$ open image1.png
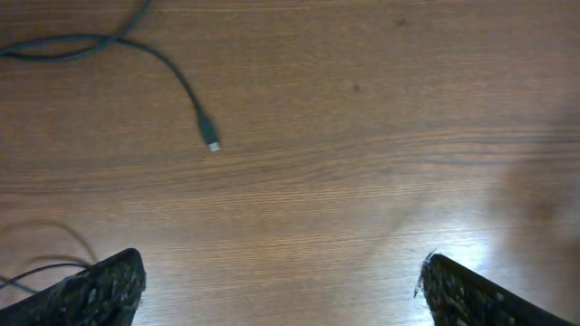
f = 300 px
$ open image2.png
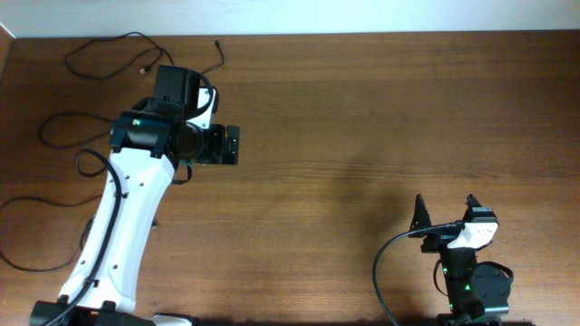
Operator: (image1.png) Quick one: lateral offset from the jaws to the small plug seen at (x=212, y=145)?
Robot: Left 76mm.
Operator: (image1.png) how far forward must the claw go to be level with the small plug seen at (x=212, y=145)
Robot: 195mm.
